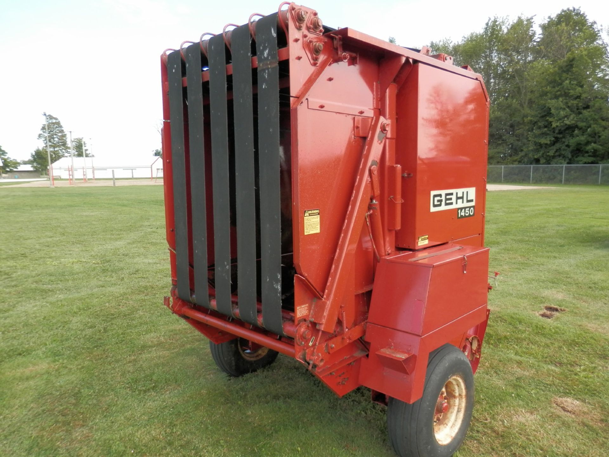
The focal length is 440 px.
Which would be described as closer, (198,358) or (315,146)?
(315,146)

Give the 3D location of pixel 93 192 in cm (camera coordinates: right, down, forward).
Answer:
(-1410, -238, 2970)

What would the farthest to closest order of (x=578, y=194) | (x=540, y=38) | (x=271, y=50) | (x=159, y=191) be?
(x=540, y=38)
(x=159, y=191)
(x=578, y=194)
(x=271, y=50)

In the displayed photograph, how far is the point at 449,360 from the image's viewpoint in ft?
9.84

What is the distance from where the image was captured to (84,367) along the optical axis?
4512mm

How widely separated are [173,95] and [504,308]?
5.12 metres

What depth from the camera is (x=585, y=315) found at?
5.80 metres

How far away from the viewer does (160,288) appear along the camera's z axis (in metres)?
7.27

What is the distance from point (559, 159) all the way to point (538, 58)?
15618 millimetres

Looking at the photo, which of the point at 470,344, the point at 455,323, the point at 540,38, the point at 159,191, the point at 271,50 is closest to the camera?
the point at 271,50

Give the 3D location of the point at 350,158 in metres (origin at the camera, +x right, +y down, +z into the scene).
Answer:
(0.29, -0.44, 2.78)

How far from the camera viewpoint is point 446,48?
55562 mm

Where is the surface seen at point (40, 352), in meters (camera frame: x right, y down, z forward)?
(-2.89, 1.35, 4.86)

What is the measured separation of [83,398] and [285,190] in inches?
103

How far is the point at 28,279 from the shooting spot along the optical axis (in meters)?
7.85

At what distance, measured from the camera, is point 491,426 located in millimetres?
3432

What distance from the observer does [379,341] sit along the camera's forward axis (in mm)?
2859

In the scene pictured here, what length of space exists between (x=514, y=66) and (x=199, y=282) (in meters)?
53.6

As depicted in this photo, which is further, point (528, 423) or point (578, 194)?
point (578, 194)

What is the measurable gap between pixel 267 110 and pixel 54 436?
2905mm

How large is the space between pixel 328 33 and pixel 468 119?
167 centimetres

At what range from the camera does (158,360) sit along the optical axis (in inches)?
183

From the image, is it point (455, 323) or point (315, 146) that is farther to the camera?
point (455, 323)
